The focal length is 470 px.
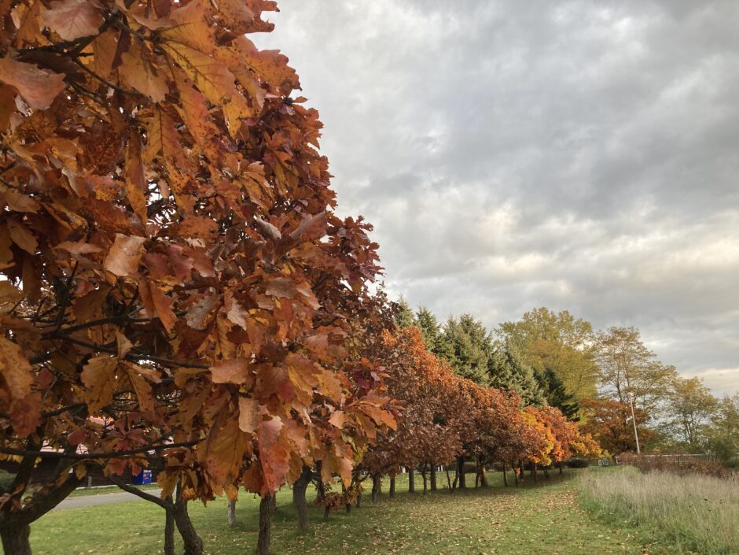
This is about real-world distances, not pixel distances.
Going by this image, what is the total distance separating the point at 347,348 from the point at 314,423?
1.75 meters

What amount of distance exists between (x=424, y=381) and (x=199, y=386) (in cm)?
1923

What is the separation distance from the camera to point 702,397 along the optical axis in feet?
97.8

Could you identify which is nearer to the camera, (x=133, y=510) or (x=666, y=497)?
(x=666, y=497)

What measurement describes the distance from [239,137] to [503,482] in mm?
29801

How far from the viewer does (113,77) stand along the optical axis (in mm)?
1195

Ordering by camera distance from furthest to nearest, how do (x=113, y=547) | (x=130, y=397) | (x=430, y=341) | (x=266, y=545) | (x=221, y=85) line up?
(x=430, y=341) → (x=113, y=547) → (x=266, y=545) → (x=130, y=397) → (x=221, y=85)

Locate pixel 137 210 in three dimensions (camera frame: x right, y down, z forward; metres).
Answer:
(-0.53, -0.15, 1.07)

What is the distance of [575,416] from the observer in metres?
34.5

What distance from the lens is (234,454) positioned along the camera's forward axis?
3.33 ft

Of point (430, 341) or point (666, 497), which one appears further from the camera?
point (430, 341)

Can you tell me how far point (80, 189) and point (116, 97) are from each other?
29 centimetres

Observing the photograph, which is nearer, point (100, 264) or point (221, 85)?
point (221, 85)

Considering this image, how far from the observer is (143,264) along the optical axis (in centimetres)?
108

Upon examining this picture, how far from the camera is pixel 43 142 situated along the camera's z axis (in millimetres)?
1059

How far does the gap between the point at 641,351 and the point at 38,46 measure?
37.3 m

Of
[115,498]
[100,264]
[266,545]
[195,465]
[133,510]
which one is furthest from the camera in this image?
[115,498]

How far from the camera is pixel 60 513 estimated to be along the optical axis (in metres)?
14.8

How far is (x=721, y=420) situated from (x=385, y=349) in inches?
1076

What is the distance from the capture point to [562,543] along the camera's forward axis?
9.78 m

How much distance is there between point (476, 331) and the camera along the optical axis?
1281 inches

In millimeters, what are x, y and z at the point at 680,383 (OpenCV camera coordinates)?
(20922, 7142, 31406)

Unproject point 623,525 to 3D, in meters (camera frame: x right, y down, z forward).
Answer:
(5.91, 5.77, 10.88)
